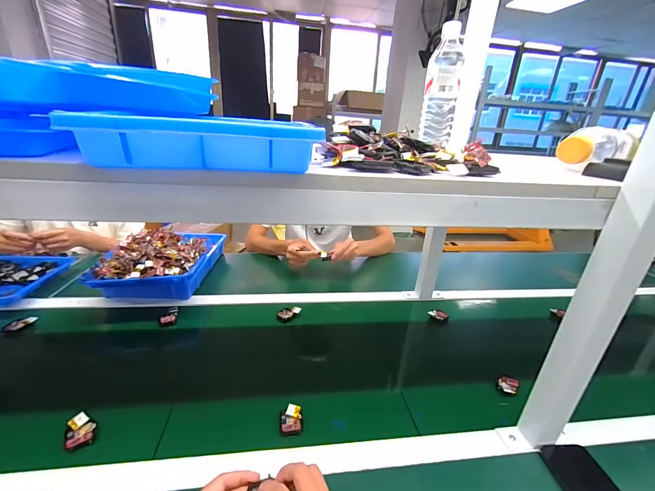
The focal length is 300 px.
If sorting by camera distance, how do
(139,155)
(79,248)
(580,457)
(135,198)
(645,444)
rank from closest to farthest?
(139,155)
(135,198)
(580,457)
(645,444)
(79,248)

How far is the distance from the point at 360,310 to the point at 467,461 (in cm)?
52.1

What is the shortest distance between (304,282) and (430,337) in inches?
16.15

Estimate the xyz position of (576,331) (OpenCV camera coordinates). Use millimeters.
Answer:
(339, 117, 412)

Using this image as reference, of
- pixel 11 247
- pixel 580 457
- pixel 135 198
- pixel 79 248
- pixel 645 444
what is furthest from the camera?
pixel 79 248

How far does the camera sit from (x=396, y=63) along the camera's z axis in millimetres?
2419

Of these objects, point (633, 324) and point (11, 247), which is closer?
point (11, 247)

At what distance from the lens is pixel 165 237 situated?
2.800 ft

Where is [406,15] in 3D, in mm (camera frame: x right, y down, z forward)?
(561, -1635, 2145)

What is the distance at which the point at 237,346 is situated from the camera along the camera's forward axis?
787 millimetres

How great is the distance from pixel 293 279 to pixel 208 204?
26.03 inches

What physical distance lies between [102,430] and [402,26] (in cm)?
273.1

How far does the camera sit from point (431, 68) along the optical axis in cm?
55.8

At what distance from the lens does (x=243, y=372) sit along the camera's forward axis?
2.570 ft

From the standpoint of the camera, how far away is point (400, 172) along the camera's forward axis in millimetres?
348

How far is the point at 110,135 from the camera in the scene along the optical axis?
24.6cm

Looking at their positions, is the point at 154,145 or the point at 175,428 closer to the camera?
the point at 154,145

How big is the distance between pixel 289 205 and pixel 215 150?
4.32 inches

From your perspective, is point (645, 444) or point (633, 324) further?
point (633, 324)

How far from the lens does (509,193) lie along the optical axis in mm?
374

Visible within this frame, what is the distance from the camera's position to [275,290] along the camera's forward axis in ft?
3.082

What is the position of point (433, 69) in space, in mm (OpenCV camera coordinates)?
(195, -323, 554)

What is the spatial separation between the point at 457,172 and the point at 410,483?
42.9 centimetres
